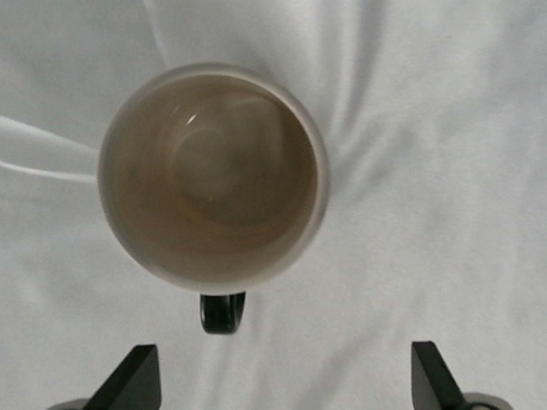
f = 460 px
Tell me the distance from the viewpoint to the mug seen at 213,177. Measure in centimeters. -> 27.2 centimeters.
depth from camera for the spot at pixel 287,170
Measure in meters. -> 0.269 meters.
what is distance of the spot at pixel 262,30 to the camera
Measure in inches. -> 10.2 inches.
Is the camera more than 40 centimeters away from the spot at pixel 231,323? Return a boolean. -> False
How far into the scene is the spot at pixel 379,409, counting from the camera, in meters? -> 0.294 meters.
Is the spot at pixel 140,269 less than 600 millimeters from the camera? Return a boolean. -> True
